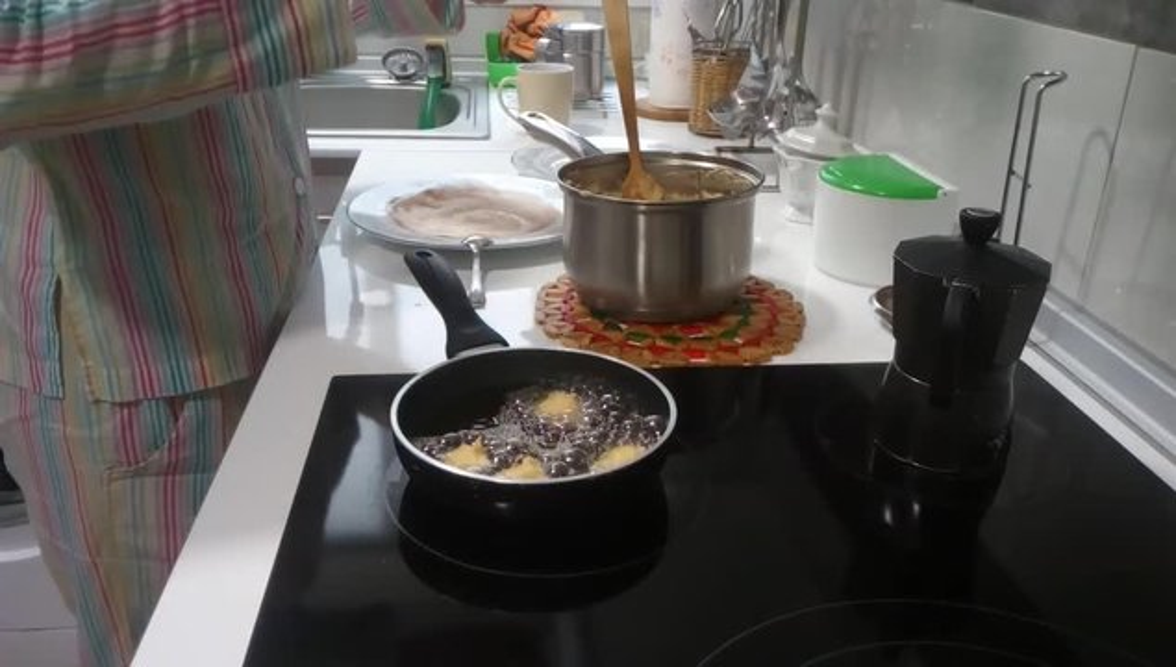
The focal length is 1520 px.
how long is the thing, the black moka pot at [956, 347]
In metres, please.
0.21 m
Width of the stainless steel pot at [658, 236] please. In metres, please.
0.17 m
What's the 3D distance the frying pan at [491, 388] to the green lid at [878, 178] in metres?
0.51 m
Actual length of the white plate at [395, 232], please. In metres, please.
0.24 m
will need to grip the plastic container with green lid at [875, 213], how wide is it
In metres, please.
0.15 m
